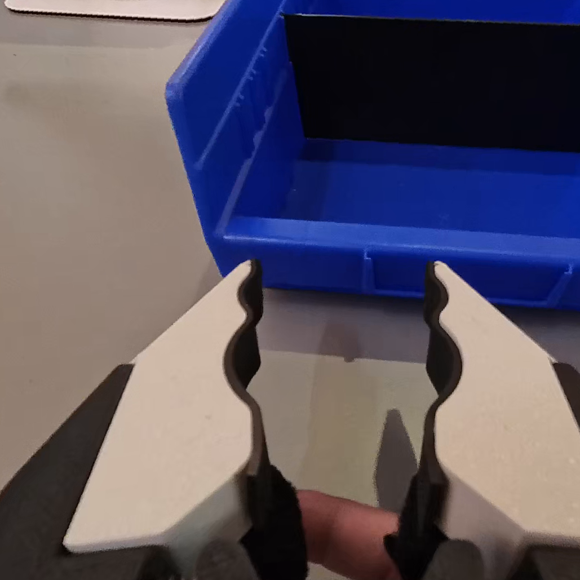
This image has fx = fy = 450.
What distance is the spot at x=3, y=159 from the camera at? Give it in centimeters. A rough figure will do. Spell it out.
Thirty-three centimetres
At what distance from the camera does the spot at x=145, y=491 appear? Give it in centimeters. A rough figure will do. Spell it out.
Seven centimetres
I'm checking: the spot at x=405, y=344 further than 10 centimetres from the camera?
Yes
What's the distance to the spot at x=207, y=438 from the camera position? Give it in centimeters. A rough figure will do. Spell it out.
Eight centimetres
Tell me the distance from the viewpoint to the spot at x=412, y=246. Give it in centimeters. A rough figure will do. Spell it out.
Seventeen centimetres
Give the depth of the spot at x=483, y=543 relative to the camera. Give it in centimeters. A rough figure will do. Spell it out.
Six centimetres
